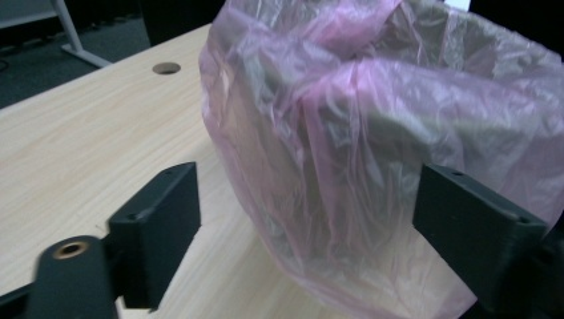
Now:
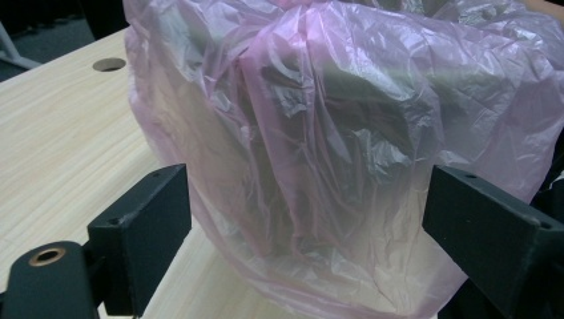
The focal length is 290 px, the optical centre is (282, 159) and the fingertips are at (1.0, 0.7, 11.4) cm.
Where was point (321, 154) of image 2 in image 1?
[360, 178]
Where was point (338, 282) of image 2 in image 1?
[364, 286]
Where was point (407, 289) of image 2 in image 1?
[423, 300]
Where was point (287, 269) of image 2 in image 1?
[322, 270]
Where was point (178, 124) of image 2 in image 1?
[245, 140]
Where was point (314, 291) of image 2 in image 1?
[343, 291]
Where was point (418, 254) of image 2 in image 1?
[436, 273]
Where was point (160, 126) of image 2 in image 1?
[227, 139]
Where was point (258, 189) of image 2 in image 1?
[305, 201]
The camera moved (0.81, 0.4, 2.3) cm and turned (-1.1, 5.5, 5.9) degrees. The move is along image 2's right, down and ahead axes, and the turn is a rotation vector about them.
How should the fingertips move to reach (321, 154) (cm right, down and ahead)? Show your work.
In image 1: (360, 178)
Lens distortion: small, but there's too little parallax to triangulate reliably
Estimated depth ≈ 9.1 cm
Right of the camera = (x − centre x) × depth ÷ focal length = (321 − 282) × 9.1 ÷ 290 = 1.2 cm
Down from the camera = (y − centre y) × depth ÷ focal length = (154 − 159) × 9.1 ÷ 290 = -0.2 cm
From the fingertips = (right, down, depth) − fingertips = (1.2, -0.2, 9.1) − (1.0, 0.7, 11.4) = (0.2, -0.9, -2.3) cm
Between the fingers? maybe
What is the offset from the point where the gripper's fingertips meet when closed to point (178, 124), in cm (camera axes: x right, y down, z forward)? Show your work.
In image 1: (245, 140)
Lens distortion: small
Corrected for the turn = (245, 140) rotated by (1.1, -5.5, -5.9) degrees = (214, 139)
Disparity in x = 214 − 178 = 36 px
Pixels from centre = 214 − 282 = -68 px
Depth = (focal length × move right − pixels from centre × move ahead) ÷ disparity = (290 × 0.81 − (-68) × 2.3) ÷ 36 = (234.9 − (-156.4)) ÷ 36 = 391.3 ÷ 36 = 10.9 cm
Right of the camera = (x − centre x) × depth ÷ focal length = (178 − 282) × 10.9 ÷ 290 = -3.9 cm
Down from the camera = (y − centre y) × depth ÷ focal length = (124 − 159) × 10.9 ÷ 290 = -1.3 cm
From the fingertips = (right, down, depth) − fingertips = (-3.9, -1.3, 10.9) − (1.0, 0.7, 11.4) = (-4.9, -2.0, -0.5) cm
Between the fingers? no
